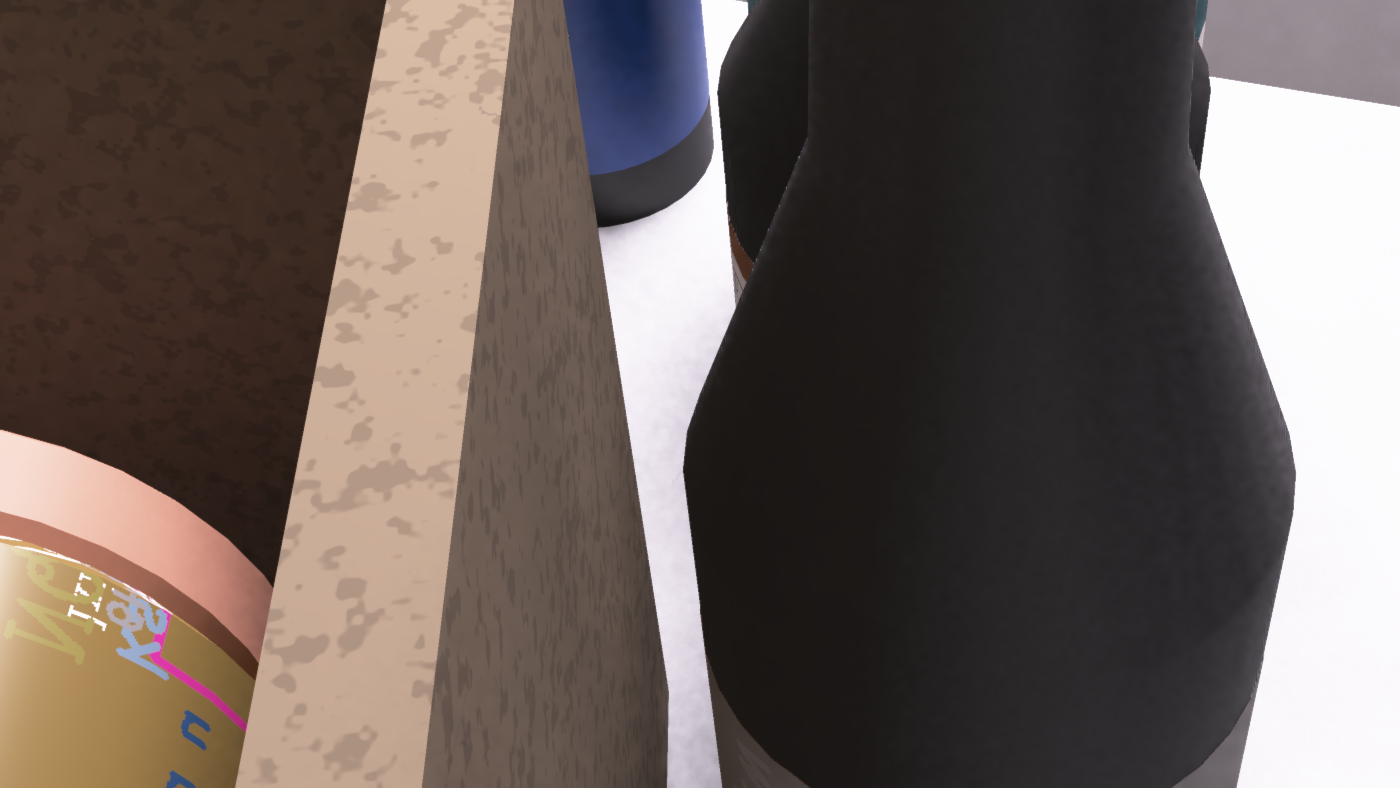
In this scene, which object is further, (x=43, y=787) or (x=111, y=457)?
(x=111, y=457)

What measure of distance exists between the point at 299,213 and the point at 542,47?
47mm

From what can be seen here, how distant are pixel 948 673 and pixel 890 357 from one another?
1.21 inches

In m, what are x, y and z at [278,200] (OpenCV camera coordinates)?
(-0.053, -0.024, 0.251)

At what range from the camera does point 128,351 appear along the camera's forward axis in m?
0.271

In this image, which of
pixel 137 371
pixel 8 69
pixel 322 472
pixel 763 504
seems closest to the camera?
pixel 322 472

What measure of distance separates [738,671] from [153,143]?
10.2cm

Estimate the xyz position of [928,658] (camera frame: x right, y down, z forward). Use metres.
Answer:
(0.020, 0.023, 0.178)

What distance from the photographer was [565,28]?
0.807 ft

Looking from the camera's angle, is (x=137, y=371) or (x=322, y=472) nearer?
(x=322, y=472)

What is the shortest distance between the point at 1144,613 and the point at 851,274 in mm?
41

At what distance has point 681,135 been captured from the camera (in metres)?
0.429

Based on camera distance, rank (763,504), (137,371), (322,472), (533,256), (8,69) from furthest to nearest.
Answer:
1. (137,371)
2. (8,69)
3. (533,256)
4. (763,504)
5. (322,472)

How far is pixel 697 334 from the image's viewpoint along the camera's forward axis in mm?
410

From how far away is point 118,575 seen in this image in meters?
0.218

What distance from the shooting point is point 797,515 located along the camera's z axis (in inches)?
7.05

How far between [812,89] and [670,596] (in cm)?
21.1

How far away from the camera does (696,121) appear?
433 millimetres

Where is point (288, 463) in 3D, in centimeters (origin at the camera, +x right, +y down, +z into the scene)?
(-5.9, 1.0, 28.7)

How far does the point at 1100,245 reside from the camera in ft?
0.524

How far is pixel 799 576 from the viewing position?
181 mm

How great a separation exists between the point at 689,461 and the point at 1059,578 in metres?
0.042
